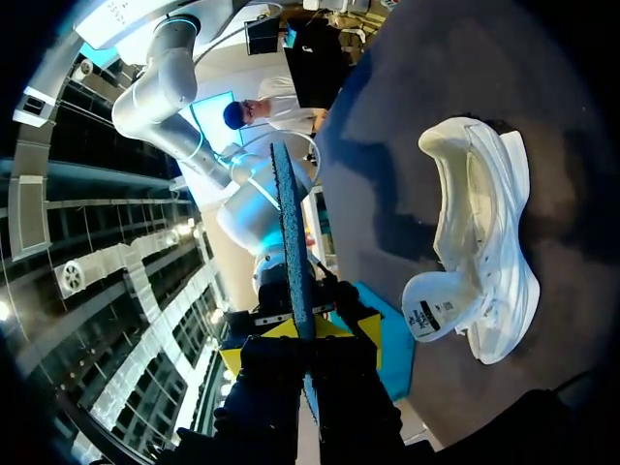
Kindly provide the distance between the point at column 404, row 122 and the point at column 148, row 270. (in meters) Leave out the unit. 5.524
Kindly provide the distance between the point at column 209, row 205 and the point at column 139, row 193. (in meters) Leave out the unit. 3.833
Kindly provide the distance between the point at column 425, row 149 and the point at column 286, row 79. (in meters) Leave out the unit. 1.433
